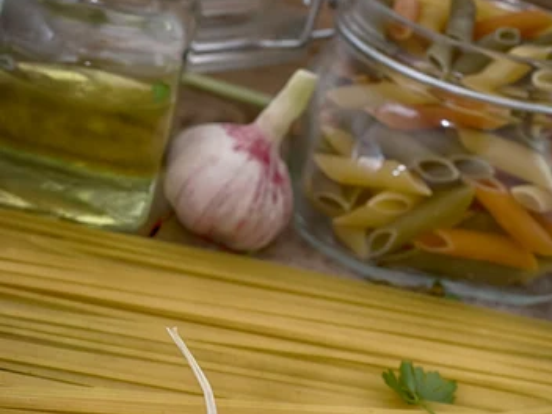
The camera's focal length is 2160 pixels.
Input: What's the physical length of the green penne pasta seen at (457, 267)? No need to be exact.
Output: I'd say 5 centimetres.
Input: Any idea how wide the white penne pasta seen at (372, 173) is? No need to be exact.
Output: Somewhere near 1 centimetre.
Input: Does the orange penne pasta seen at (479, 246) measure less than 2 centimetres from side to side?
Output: yes
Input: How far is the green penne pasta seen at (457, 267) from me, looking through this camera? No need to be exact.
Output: 75 centimetres from the camera.
